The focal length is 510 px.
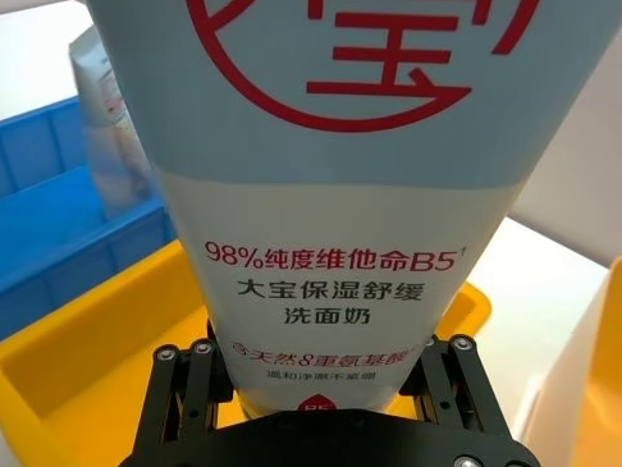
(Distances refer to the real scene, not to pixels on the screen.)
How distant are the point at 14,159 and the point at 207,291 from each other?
39.3cm

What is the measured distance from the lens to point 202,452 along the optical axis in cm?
11.2

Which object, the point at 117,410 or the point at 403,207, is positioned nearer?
the point at 403,207

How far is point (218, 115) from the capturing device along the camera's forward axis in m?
0.069

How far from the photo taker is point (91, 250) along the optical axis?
0.326 metres

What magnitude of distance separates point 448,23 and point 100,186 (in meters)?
0.369

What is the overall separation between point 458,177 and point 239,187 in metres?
0.034

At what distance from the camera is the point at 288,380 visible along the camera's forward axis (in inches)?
4.96

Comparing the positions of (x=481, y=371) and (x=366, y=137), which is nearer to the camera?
(x=366, y=137)

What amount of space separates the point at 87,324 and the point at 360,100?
26.6cm

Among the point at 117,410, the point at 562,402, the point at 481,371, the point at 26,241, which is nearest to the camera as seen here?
the point at 481,371

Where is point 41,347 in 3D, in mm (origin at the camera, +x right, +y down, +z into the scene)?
(-146, 62, 265)

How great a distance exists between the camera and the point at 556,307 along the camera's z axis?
0.415 metres

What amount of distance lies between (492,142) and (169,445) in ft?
0.308

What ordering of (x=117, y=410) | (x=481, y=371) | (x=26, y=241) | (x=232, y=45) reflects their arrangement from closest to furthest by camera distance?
(x=232, y=45) < (x=481, y=371) < (x=117, y=410) < (x=26, y=241)

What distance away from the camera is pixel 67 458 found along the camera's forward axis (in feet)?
0.712

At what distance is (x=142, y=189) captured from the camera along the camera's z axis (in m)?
0.389

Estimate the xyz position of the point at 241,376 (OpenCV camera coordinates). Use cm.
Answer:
(-1.8, 3.8, 13.2)

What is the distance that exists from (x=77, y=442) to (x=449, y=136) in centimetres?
30.2

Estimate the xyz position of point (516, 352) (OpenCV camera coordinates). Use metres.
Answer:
(0.152, 0.088, 0.379)

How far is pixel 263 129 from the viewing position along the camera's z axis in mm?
71

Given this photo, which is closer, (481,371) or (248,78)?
(248,78)

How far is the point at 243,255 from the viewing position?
9.1 centimetres
